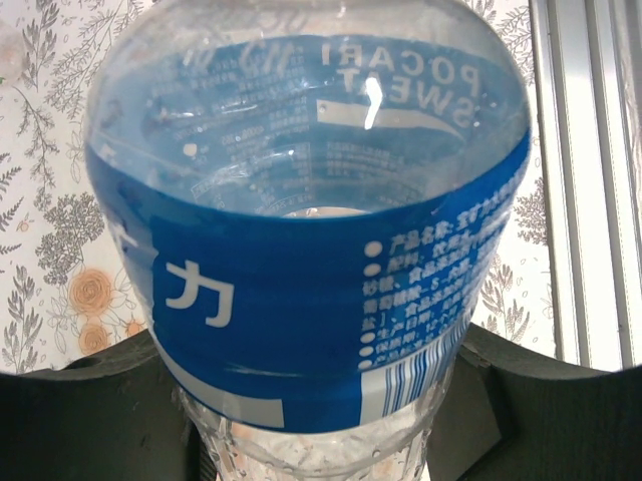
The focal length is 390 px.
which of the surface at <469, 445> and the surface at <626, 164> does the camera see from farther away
the surface at <626, 164>
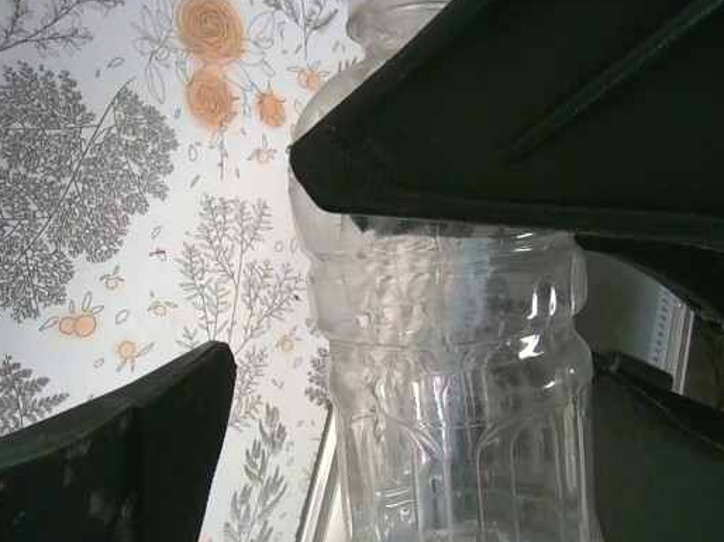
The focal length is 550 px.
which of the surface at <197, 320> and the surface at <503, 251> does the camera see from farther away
the surface at <197, 320>
